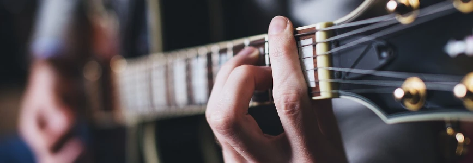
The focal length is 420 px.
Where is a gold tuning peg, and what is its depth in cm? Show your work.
Location: (411, 93)
Endpoints: (408, 109), (414, 77)
Apparent size = √((414 - 408)² + (109 - 77)²) = 33 px
Physical size ≈ 1.5 cm
Distance from the camera = focal length · physical size / apparent size = 420 · 1.5 / 33 = 19.1 cm
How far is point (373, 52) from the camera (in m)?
0.198
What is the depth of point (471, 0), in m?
0.166
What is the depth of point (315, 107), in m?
0.216
